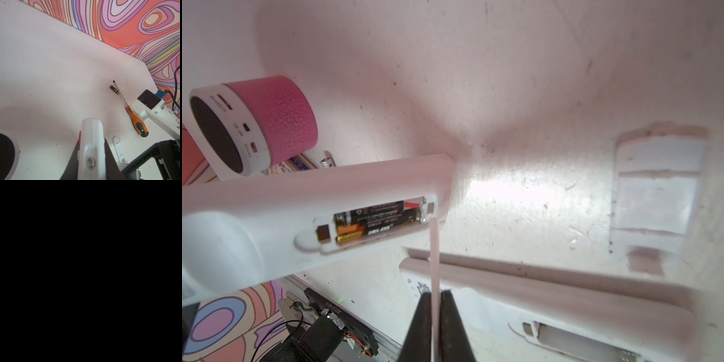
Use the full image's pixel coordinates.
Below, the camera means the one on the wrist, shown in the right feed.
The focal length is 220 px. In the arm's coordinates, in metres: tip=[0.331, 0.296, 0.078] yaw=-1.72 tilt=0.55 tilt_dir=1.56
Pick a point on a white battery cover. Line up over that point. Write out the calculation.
White battery cover: at (657, 188)
Spot straight below the gripper: (483, 218)
Error right in the image ~ 0.068 m
Error up in the image ~ 0.045 m
Image right, in the arm's axes = (cos(yaw), sin(yaw)) = (cos(-1.72), sin(-1.72)) = (-0.149, -0.989)
Image up, in the arm's axes = (-sin(yaw), cos(yaw)) = (0.989, -0.149)
Move = error right * image right + error up * image up = 0.068 * (-0.149, -0.989) + 0.045 * (0.989, -0.149) = (0.034, -0.074) m
Goal = tip + move = (0.331, 0.296) + (0.034, -0.074) = (0.365, 0.222) m
Distance to move = sqrt(0.034**2 + (-0.074)**2) = 0.081 m
Lined up already (within 0.02 m)? 0.081 >= 0.02, so no
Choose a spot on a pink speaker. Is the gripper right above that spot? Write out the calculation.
Pink speaker: at (255, 124)
Spot straight below the gripper: (483, 218)
Error right in the image ~ -0.152 m
Error up in the image ~ 0.047 m
Image right, in the arm's axes = (cos(yaw), sin(yaw)) = (cos(-1.72), sin(-1.72)) = (-0.149, -0.989)
Image up, in the arm's axes = (-sin(yaw), cos(yaw)) = (0.989, -0.149)
Move = error right * image right + error up * image up = -0.152 * (-0.149, -0.989) + 0.047 * (0.989, -0.149) = (0.069, 0.143) m
Goal = tip + move = (0.331, 0.296) + (0.069, 0.143) = (0.400, 0.439) m
Distance to move = sqrt(0.069**2 + 0.143**2) = 0.159 m
Lined up (within 0.02 m)? 0.159 >= 0.02, so no
